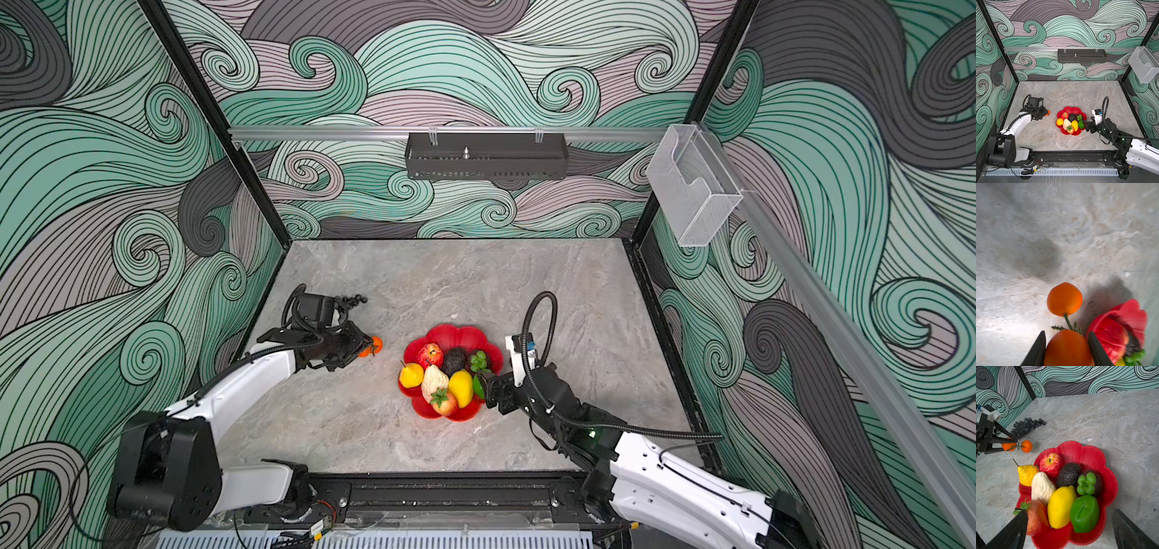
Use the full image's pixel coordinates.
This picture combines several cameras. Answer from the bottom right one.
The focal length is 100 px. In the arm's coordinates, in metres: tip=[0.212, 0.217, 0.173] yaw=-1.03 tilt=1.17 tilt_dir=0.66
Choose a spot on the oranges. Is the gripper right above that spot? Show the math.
Oranges: at (1026, 446)
Going straight down, the gripper lands at: (1087, 529)
Error right in the image ~ -0.191 m
Error up in the image ~ 0.243 m
Image right, in the arm's axes = (cos(yaw), sin(yaw)) = (cos(-1.03), sin(-1.03)) = (0.515, -0.857)
Image up, in the arm's axes = (-sin(yaw), cos(yaw)) = (0.857, 0.515)
Move = error right * image right + error up * image up = -0.191 * (0.515, -0.857) + 0.243 * (0.857, 0.515) = (0.110, 0.289) m
Target = tip + move = (0.212, 0.217) + (0.110, 0.289) = (0.322, 0.506) m
Length of the move = sqrt(0.110**2 + 0.289**2) = 0.309 m
Lined up (within 0.02 m)? 0.309 >= 0.02, so no
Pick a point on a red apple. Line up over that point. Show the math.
Red apple: at (1050, 462)
Going straight down, the gripper lands at: (1087, 529)
Error right in the image ~ -0.080 m
Error up in the image ~ 0.143 m
Image right, in the arm's axes = (cos(yaw), sin(yaw)) = (cos(-1.03), sin(-1.03)) = (0.515, -0.857)
Image up, in the arm's axes = (-sin(yaw), cos(yaw)) = (0.857, 0.515)
Move = error right * image right + error up * image up = -0.080 * (0.515, -0.857) + 0.143 * (0.857, 0.515) = (0.081, 0.142) m
Target = tip + move = (0.212, 0.217) + (0.081, 0.142) = (0.293, 0.359) m
Length of the move = sqrt(0.081**2 + 0.142**2) = 0.163 m
Lined up before moving (within 0.02 m)? 0.163 >= 0.02, so no
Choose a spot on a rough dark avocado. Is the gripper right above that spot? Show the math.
Rough dark avocado: at (1068, 474)
Going straight down, the gripper lands at: (1087, 529)
Error right in the image ~ -0.033 m
Error up in the image ~ 0.107 m
Image right, in the arm's axes = (cos(yaw), sin(yaw)) = (cos(-1.03), sin(-1.03)) = (0.515, -0.857)
Image up, in the arm's axes = (-sin(yaw), cos(yaw)) = (0.857, 0.515)
Move = error right * image right + error up * image up = -0.033 * (0.515, -0.857) + 0.107 * (0.857, 0.515) = (0.075, 0.083) m
Target = tip + move = (0.212, 0.217) + (0.075, 0.083) = (0.287, 0.300) m
Length of the move = sqrt(0.075**2 + 0.083**2) = 0.112 m
Lined up (within 0.02 m)? 0.112 >= 0.02, so no
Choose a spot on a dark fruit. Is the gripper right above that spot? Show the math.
Dark fruit: at (1086, 483)
Going straight down, the gripper lands at: (1087, 529)
Error right in the image ~ 0.010 m
Error up in the image ~ 0.073 m
Image right, in the arm's axes = (cos(yaw), sin(yaw)) = (cos(-1.03), sin(-1.03)) = (0.515, -0.857)
Image up, in the arm's axes = (-sin(yaw), cos(yaw)) = (0.857, 0.515)
Move = error right * image right + error up * image up = 0.010 * (0.515, -0.857) + 0.073 * (0.857, 0.515) = (0.068, 0.029) m
Target = tip + move = (0.212, 0.217) + (0.068, 0.029) = (0.280, 0.246) m
Length of the move = sqrt(0.068**2 + 0.029**2) = 0.074 m
Lined up (within 0.02 m)? 0.074 >= 0.02, so no
